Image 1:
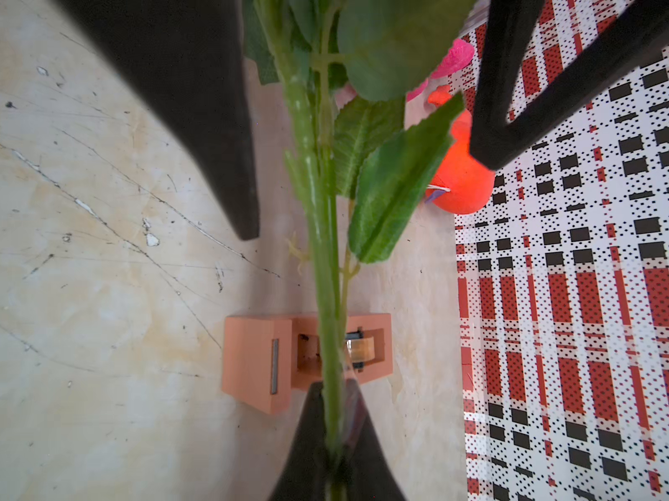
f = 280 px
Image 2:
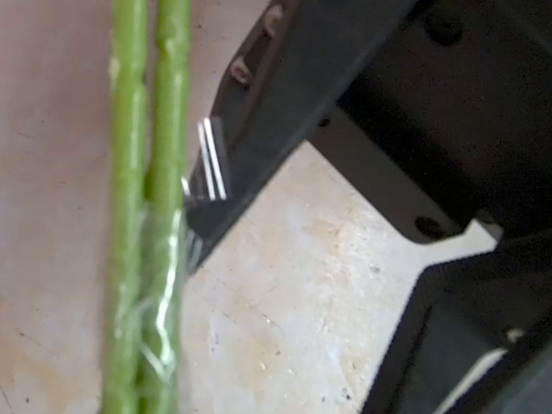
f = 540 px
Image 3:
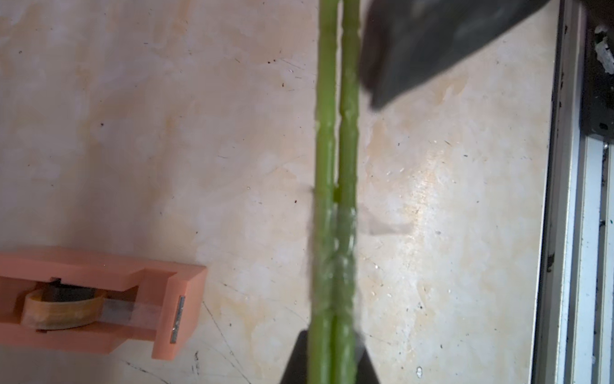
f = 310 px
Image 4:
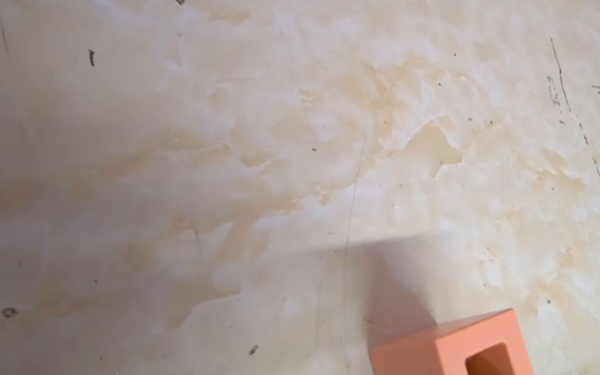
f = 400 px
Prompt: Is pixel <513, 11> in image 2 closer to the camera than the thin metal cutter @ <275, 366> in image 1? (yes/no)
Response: yes

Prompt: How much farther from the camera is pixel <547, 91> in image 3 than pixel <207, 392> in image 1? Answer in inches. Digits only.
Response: 4.8

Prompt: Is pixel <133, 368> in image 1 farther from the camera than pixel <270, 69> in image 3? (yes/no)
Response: no

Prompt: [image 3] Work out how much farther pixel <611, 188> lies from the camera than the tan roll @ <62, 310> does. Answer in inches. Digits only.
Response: 4.5

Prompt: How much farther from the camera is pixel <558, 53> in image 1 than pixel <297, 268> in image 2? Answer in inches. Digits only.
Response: 6.9

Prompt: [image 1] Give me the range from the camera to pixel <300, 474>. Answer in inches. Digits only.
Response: 2.5

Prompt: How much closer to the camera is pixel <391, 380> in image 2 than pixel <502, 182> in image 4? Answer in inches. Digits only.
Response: 4.5

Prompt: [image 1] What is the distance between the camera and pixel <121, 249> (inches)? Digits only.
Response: 6.0

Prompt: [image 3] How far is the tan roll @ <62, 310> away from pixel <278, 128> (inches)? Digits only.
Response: 7.0

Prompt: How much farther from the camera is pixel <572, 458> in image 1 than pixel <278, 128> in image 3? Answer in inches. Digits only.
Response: 4.9

